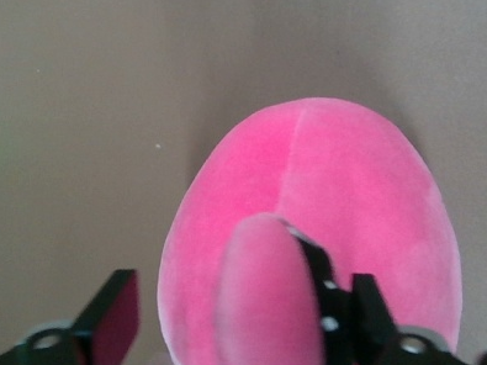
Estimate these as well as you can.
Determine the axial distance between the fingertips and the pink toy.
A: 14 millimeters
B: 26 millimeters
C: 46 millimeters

C

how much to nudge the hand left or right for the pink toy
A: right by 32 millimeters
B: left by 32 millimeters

A

